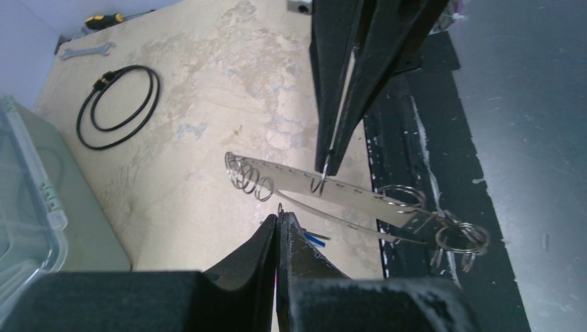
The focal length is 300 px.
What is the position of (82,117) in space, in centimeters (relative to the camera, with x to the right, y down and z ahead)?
(-42.2, -10.1, 57.6)

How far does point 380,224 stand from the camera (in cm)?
31.9

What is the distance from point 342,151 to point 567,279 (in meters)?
0.254

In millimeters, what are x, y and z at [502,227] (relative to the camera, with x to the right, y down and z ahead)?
(193, 56, 277)

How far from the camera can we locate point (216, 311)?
1.70 inches

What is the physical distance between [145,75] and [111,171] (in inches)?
7.90

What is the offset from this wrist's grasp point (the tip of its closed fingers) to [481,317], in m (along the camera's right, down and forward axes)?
(0.167, 0.106, 0.107)

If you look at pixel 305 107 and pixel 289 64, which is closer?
pixel 305 107

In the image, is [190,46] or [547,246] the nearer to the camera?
[547,246]

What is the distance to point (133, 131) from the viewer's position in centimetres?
50.6

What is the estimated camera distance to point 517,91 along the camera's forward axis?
32.4cm

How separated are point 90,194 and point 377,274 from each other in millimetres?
442

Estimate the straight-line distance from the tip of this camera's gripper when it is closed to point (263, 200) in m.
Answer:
0.230

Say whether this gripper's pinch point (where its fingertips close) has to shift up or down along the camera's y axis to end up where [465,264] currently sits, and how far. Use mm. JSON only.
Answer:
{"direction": "down", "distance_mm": 65}

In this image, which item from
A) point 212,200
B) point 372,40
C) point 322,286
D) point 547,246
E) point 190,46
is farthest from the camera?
point 190,46

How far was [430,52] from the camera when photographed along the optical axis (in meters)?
0.380

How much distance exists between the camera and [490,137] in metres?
0.314

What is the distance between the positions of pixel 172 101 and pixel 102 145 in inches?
5.96

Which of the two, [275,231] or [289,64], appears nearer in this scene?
[275,231]

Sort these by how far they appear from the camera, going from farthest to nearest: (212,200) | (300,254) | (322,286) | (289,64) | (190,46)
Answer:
(190,46), (289,64), (212,200), (300,254), (322,286)

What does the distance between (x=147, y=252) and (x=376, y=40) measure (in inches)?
15.88

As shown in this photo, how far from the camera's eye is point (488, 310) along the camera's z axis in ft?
0.841

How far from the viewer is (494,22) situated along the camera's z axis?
36.7 cm

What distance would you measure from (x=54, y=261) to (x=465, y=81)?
0.485 meters

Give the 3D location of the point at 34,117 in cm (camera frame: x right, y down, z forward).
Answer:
(-46.6, -9.0, 51.9)

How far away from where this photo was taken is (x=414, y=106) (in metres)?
0.356

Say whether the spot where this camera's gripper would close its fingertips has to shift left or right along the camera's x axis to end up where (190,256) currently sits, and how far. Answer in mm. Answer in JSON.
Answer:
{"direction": "left", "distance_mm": 129}
